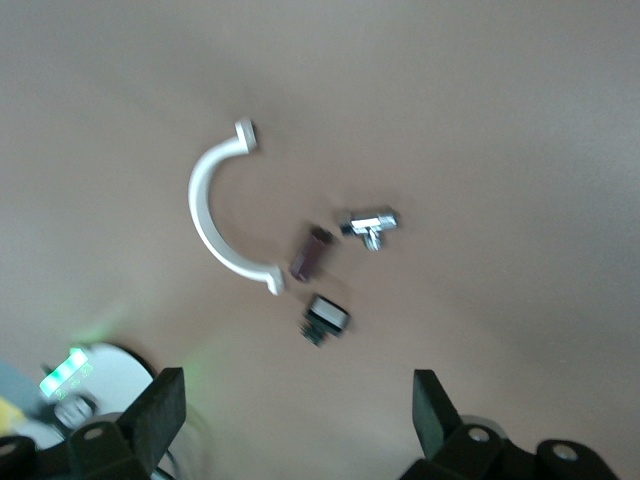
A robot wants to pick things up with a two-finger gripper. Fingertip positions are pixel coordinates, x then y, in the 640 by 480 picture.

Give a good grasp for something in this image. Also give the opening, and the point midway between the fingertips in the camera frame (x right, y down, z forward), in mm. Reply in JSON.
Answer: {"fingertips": [[296, 242], [330, 262]], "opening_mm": 46, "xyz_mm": [-12, 9, 451]}

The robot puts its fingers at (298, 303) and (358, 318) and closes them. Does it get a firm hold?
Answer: Yes

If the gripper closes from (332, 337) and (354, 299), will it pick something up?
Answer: Yes

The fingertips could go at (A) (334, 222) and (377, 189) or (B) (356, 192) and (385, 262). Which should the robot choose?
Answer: B

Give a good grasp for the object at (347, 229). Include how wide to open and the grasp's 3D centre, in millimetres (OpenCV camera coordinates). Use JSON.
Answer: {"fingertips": [[366, 203], [376, 253]], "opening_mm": 59, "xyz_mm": [53, -16, 422]}

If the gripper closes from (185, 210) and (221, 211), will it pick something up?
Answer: Yes

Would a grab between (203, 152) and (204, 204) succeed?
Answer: No

